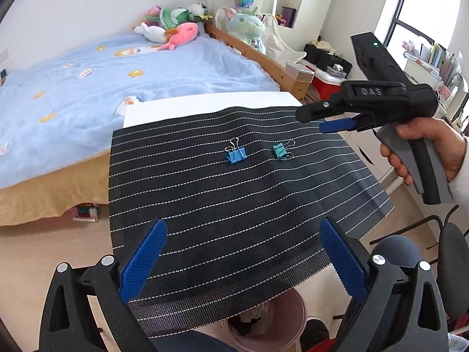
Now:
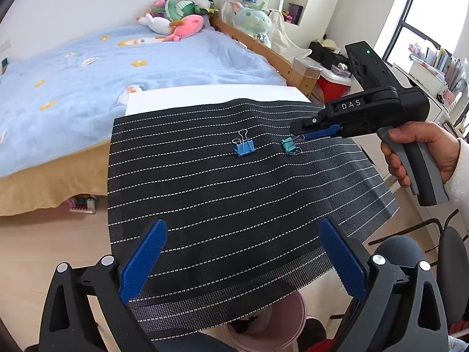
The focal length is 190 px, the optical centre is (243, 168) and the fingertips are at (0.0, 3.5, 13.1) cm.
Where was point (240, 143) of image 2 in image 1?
[232, 151]
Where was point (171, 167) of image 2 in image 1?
[168, 176]
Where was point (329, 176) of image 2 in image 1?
[321, 179]
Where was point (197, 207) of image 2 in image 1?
[192, 213]
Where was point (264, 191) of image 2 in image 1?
[256, 196]
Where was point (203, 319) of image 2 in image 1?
[200, 317]
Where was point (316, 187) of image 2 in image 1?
[307, 190]
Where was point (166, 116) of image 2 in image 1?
[162, 127]
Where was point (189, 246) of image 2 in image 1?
[185, 249]
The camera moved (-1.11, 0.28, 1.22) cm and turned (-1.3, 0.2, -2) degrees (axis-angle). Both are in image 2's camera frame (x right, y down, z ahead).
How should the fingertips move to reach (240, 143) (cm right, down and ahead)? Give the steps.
In image 1: (232, 151)
Lens distortion: small
Corrected for the turn = (232, 151) rotated by (1.3, -0.2, 2) degrees = (232, 146)
Shift in x = 232 - 240 = -8 px, too small to triangulate
Depth by eye ≈ 26.3 cm
Right of the camera = (x - centre x) · depth / focal length = (240 - 243) · 26.3 / 190 = -0.4 cm
Down from the camera = (y - centre y) · depth / focal length = (143 - 168) · 26.3 / 190 = -3.5 cm
Offset = (right, down, depth) - fingertips = (-0.4, -3.5, 26.3) - (0.0, 3.5, 13.1) = (-0.4, -7.0, 13.2) cm
Between the fingers? no
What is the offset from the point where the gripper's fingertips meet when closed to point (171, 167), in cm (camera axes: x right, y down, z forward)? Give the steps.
In image 1: (168, 176)
Lens distortion: small
Corrected for the turn = (168, 176) rotated by (1.3, -0.2, 2) degrees = (167, 169)
Shift in x = 167 - 171 = -4 px, too small to triangulate
Depth by eye ≈ 21.6 cm
Right of the camera ≈ -8.6 cm
Down from the camera ≈ -0.1 cm
Offset = (right, down, depth) - fingertips = (-8.6, -0.1, 21.6) - (0.0, 3.5, 13.1) = (-8.6, -3.6, 8.5) cm
Between the fingers? no
